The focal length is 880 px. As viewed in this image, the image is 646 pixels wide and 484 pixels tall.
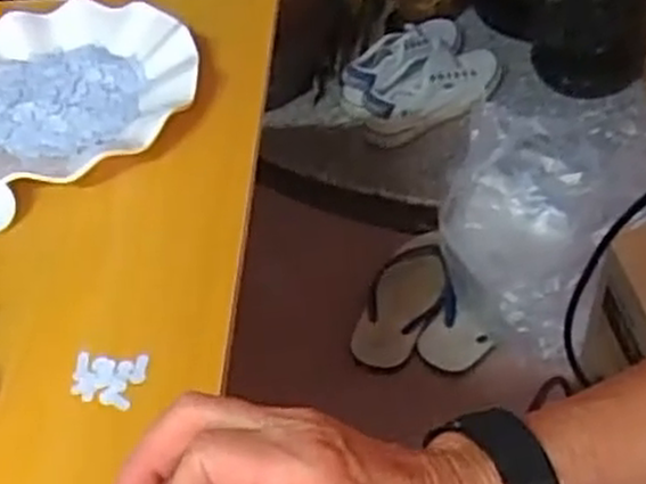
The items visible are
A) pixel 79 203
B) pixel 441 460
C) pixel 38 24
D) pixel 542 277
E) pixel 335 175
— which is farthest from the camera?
pixel 335 175

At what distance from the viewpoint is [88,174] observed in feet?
1.744

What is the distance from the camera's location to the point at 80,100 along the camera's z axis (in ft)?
1.906

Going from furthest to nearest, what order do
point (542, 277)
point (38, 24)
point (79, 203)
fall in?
point (542, 277)
point (38, 24)
point (79, 203)

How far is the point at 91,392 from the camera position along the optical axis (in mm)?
429

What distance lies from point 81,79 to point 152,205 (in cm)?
10.6

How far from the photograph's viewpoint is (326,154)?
1.265m

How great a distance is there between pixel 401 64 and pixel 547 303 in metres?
0.451

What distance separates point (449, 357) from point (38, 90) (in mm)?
645

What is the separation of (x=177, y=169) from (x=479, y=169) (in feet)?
2.084

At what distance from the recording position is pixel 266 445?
337 millimetres

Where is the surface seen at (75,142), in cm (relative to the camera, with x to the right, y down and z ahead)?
(-15.6, -6.3, 55.3)

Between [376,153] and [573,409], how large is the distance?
0.903 m

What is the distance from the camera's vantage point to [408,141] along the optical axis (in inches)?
50.26

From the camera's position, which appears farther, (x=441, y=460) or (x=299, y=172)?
(x=299, y=172)

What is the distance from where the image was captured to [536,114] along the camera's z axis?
3.588ft

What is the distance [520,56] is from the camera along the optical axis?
1.382 metres

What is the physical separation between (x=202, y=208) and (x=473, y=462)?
28.4 centimetres

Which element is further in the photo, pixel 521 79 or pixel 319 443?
pixel 521 79

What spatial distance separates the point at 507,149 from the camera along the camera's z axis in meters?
1.117

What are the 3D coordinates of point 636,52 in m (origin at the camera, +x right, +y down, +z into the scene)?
(0.443, -0.267, 1.263)

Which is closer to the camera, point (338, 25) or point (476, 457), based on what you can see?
point (476, 457)

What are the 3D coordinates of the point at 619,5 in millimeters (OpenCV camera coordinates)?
(403, -322, 1215)
